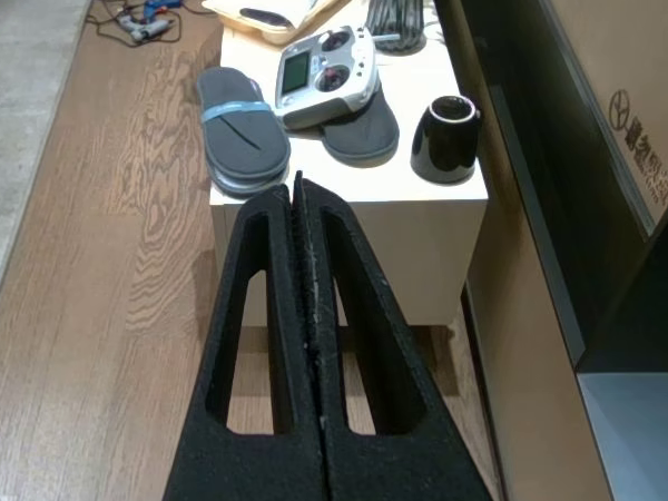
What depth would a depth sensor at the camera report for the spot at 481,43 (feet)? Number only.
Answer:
4.2
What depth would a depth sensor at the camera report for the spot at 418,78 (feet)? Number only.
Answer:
3.9
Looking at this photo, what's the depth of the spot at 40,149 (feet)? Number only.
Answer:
5.3
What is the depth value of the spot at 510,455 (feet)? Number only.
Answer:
3.7
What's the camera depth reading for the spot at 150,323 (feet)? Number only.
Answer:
4.3
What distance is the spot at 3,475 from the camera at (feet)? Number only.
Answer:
3.6
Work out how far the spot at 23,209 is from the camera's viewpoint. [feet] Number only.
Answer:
4.9
